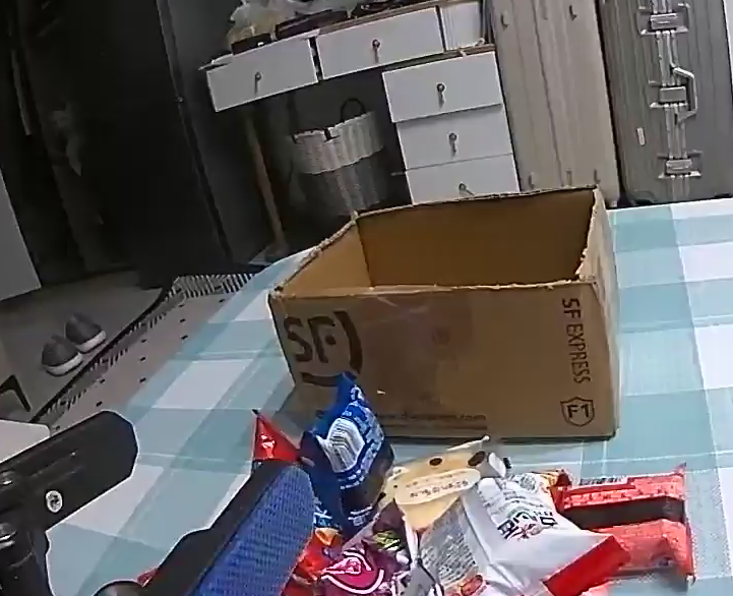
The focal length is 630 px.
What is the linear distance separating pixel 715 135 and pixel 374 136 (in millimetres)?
1066

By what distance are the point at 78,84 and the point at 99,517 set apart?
2.271 meters

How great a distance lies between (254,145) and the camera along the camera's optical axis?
7.081 feet

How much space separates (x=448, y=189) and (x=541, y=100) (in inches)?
15.90

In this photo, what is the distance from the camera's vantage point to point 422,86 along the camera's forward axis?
1.766 meters

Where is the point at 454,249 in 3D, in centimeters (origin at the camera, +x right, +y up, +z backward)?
(6.8, 3.7, -47.6)

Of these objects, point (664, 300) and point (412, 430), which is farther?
point (664, 300)

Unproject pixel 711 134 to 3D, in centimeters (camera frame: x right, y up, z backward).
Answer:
(93.0, 46.5, -149.5)

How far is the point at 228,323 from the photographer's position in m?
0.658

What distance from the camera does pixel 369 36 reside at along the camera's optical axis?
5.740ft

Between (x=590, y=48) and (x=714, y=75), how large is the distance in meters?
0.353

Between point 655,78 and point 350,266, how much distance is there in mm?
1392

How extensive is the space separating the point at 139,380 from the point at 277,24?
1.197 m

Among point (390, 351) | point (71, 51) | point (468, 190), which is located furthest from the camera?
point (71, 51)

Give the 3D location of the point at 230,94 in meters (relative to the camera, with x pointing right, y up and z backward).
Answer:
(-0.476, 0.644, -1.943)

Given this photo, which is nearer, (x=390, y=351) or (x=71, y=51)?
(x=390, y=351)

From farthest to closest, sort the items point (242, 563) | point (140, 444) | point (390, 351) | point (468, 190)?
point (468, 190) > point (140, 444) > point (390, 351) > point (242, 563)

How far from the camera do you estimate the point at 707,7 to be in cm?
134.3

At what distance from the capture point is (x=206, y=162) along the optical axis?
2.125 meters

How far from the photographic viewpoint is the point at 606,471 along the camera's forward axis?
30.6 cm

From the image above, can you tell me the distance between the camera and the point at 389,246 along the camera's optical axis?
49.7 centimetres

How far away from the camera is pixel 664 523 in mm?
229

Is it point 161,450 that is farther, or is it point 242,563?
point 161,450
